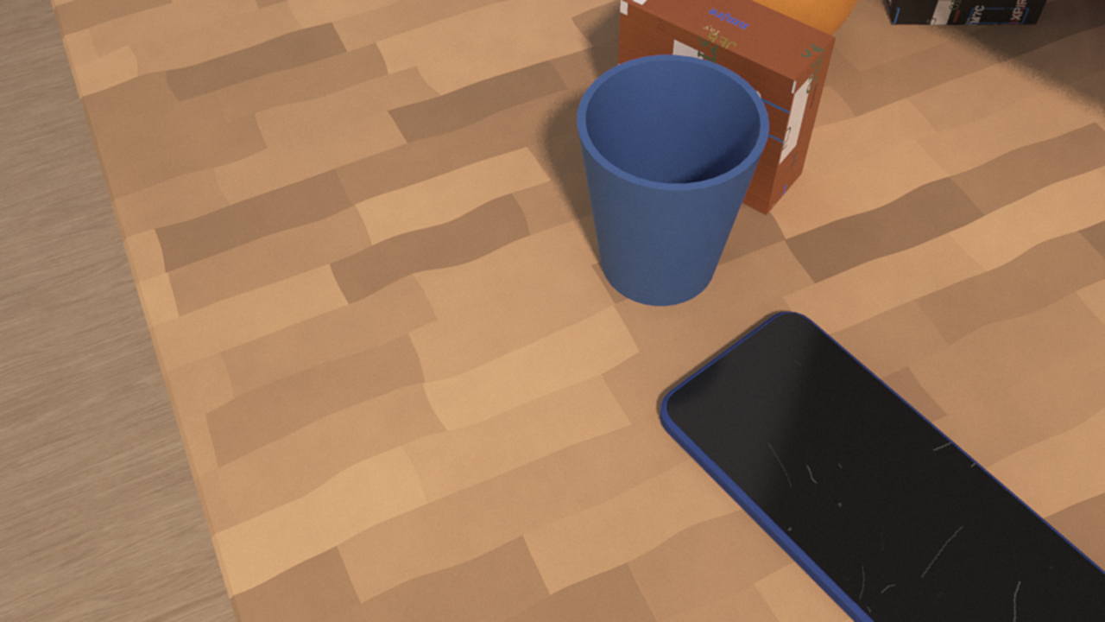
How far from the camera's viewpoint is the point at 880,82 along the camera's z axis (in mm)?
501

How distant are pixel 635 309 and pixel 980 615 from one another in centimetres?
16.5

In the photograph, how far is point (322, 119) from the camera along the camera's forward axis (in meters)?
0.492

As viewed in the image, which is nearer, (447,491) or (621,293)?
(447,491)

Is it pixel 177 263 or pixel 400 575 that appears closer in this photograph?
pixel 400 575

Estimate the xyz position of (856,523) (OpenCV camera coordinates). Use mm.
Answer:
(103, 72, 363)

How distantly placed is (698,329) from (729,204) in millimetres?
63

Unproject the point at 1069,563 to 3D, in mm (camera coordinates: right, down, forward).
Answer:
(170, 83, 354)

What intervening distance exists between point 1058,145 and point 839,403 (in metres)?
0.182

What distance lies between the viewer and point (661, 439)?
1.288ft

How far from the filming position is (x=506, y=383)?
0.408 m

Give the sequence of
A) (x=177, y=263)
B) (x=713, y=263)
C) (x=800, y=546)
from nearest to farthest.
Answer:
(x=800, y=546), (x=713, y=263), (x=177, y=263)

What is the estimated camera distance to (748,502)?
1.212ft

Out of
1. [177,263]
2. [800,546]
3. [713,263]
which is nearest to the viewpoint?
[800,546]

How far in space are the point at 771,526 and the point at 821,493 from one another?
0.071 ft

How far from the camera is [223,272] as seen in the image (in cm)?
44.1

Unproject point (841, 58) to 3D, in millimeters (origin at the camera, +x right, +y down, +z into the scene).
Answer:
(138, -120, 511)

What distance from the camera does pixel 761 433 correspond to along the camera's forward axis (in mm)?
384

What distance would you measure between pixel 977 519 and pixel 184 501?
3.993 feet

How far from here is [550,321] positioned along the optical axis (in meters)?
0.424

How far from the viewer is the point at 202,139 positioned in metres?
0.486

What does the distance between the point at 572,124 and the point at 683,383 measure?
0.149 metres
